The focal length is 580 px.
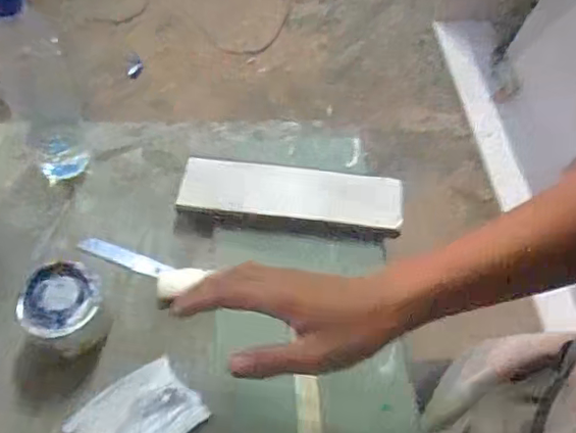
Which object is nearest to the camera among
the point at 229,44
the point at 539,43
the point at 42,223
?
the point at 42,223

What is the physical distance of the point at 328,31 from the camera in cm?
207.5

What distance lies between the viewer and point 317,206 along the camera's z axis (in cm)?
63.5

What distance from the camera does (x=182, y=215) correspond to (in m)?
0.62

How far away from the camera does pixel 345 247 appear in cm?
62.4

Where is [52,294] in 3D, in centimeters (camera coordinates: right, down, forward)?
(-21.3, 7.0, 52.8)

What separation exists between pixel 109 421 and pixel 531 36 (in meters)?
1.74

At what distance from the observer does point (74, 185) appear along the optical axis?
2.158 ft

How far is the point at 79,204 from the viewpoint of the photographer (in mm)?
643

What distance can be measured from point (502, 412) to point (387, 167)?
1.53 m

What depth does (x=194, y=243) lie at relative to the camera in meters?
0.62

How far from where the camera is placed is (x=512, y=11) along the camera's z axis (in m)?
1.75

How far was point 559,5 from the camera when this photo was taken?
1767 mm

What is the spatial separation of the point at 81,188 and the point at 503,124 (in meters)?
1.62

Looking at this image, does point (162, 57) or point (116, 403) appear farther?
point (162, 57)

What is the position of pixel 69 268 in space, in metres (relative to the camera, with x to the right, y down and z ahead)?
(-0.200, 0.047, 0.535)

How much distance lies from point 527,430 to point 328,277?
17.2 cm

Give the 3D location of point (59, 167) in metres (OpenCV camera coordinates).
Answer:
(-0.257, -0.055, 0.657)

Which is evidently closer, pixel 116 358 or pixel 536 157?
pixel 116 358

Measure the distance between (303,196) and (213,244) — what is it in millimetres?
110

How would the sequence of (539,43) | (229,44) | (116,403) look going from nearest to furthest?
(116,403)
(539,43)
(229,44)

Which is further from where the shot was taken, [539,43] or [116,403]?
[539,43]

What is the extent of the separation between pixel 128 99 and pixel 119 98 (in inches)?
1.33
